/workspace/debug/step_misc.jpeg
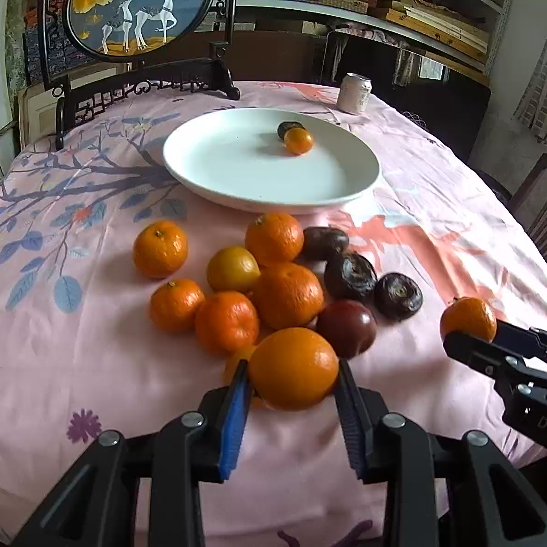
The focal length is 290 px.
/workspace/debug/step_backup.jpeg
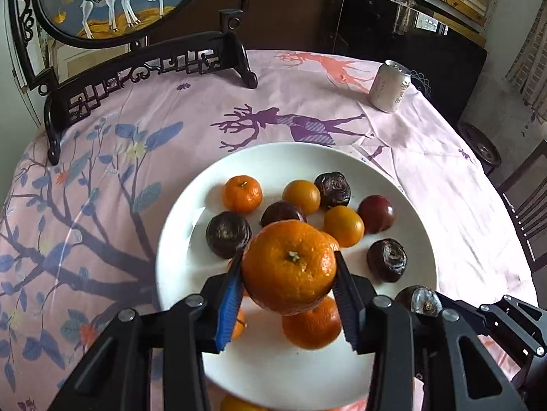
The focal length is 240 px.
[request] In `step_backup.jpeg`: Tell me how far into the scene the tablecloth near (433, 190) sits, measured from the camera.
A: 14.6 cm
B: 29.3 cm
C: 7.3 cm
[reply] B
